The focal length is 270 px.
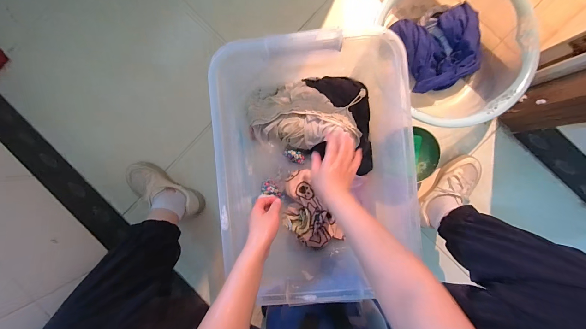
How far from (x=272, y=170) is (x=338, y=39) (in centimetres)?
33.2

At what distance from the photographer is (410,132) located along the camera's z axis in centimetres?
45.6

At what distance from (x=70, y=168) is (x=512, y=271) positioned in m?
1.075

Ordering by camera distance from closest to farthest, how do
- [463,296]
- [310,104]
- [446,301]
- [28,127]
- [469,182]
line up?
[446,301], [463,296], [310,104], [469,182], [28,127]

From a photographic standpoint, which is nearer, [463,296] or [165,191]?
[463,296]

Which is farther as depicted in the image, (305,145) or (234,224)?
(305,145)

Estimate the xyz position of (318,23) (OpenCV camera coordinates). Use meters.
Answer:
(0.074, -0.416, 0.784)

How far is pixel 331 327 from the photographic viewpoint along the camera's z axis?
524 mm

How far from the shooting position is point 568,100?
0.586 m

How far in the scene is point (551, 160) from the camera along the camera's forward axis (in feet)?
2.315

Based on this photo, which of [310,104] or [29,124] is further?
[29,124]

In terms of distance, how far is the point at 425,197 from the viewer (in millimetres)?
719

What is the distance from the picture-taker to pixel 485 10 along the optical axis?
0.729 m

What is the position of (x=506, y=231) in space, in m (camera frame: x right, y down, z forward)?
(0.379, 0.118, 0.471)

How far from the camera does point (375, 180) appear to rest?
631 millimetres

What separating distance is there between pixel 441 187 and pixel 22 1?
1.298m

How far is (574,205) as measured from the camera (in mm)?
737

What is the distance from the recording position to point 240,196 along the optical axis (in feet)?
1.823

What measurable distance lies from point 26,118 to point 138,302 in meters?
0.737

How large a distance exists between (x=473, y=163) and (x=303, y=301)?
0.569 metres

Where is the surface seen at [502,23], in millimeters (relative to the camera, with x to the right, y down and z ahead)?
(560, -378, 711)

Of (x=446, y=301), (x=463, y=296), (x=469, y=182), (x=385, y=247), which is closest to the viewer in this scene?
(x=446, y=301)

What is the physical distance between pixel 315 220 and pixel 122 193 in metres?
0.624
